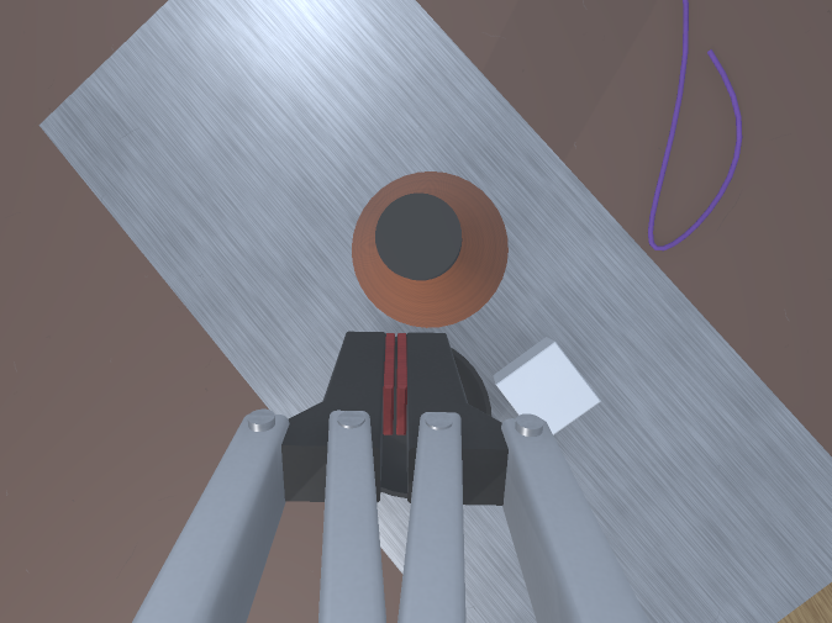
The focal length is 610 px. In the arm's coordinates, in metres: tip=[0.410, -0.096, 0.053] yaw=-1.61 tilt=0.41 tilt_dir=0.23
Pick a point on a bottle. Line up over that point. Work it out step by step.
Bottle: at (430, 249)
Spot straight below the gripper: (429, 327)
Gap right in the image: about 0.003 m
Gap up in the image: about 0.029 m
Image right, in the arm's axes = (cos(yaw), sin(yaw)) = (cos(-1.61), sin(-1.61)) = (-0.039, -0.999)
Image up, in the arm's axes = (-sin(yaw), cos(yaw)) = (0.999, -0.039)
Move = gap right * image right + gap up * image up = 0.003 * (-0.039, -0.999) + 0.029 * (0.999, -0.039) = (0.029, -0.004) m
Target = tip + move = (0.410, -0.096) + (0.029, -0.004) = (0.439, -0.100) m
Length of the move = sqrt(0.029^2 + (-0.004)^2) = 0.029 m
Already lined up (within 0.02 m)? 0.029 >= 0.02, so no
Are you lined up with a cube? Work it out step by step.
Cube: at (546, 385)
Spot straight below the gripper: (429, 327)
Gap right in the image: about 0.063 m
Gap up in the image: about -0.038 m
Image right, in the arm's axes = (cos(yaw), sin(yaw)) = (cos(-1.61), sin(-1.61)) = (-0.039, -0.999)
Image up, in the arm's axes = (-sin(yaw), cos(yaw)) = (0.999, -0.039)
Move = gap right * image right + gap up * image up = 0.063 * (-0.039, -0.999) + (-0.038) * (0.999, -0.039) = (-0.040, -0.061) m
Target = tip + move = (0.410, -0.096) + (-0.040, -0.061) = (0.370, -0.157) m
Length of the move = sqrt((-0.040)^2 + (-0.061)^2) = 0.073 m
Lined up (within 0.02 m)? 0.073 >= 0.02, so no
